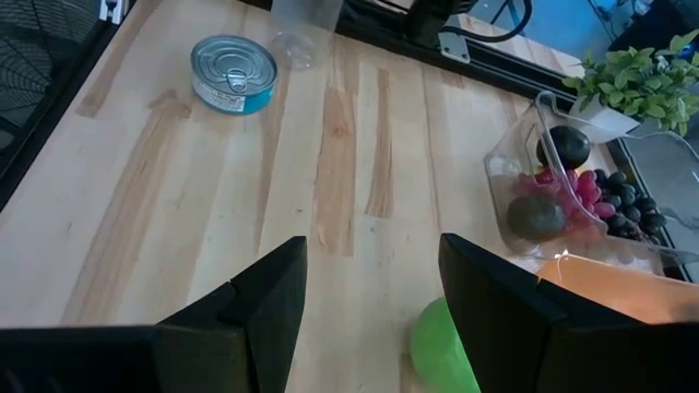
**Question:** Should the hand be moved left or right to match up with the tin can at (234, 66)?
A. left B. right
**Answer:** A. left

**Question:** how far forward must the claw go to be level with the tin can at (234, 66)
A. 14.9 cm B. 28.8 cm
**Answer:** B. 28.8 cm

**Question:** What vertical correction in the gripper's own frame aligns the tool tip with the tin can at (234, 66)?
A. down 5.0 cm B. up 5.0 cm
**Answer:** B. up 5.0 cm

